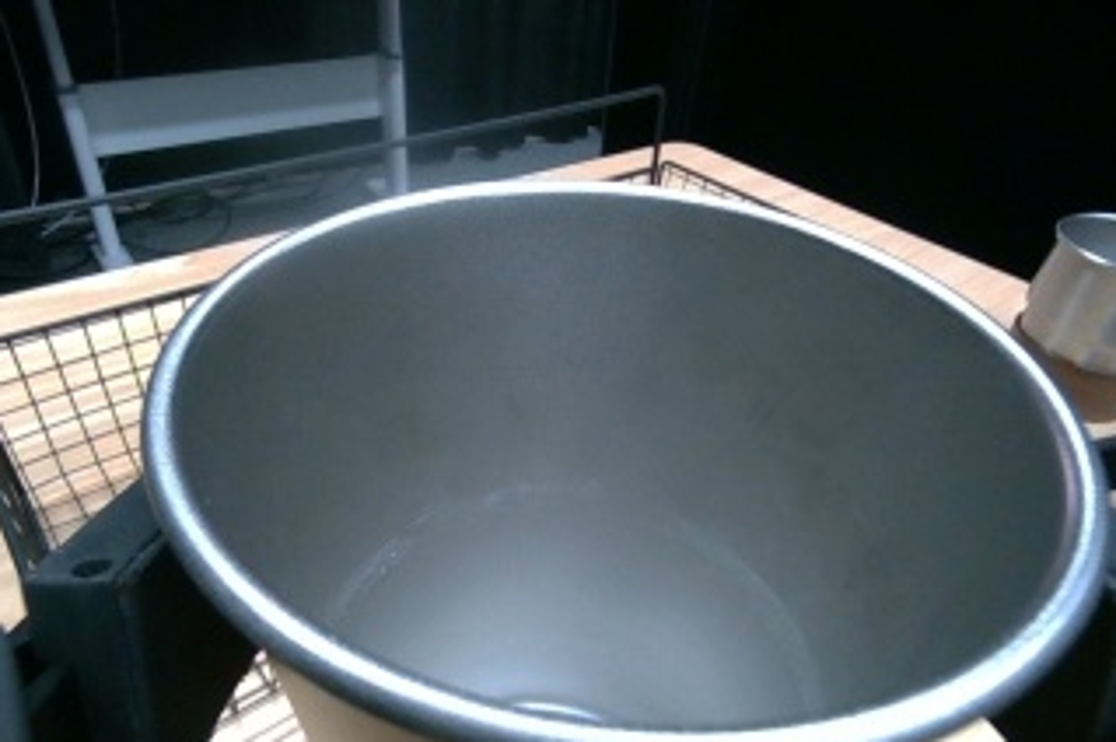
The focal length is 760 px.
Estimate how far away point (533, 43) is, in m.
2.48
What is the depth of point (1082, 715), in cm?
6.4
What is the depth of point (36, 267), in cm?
150.4
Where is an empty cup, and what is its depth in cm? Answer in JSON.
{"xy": [603, 526], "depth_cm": 12.3}
